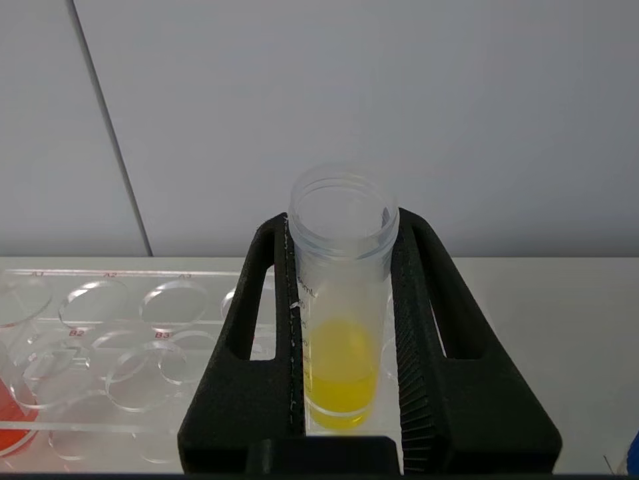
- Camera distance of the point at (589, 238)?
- 337 millimeters
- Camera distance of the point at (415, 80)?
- 264 millimeters
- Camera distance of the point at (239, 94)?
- 268 millimeters
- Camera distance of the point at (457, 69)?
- 261 millimeters
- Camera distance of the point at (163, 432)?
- 205 millimeters
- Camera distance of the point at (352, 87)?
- 266 millimeters
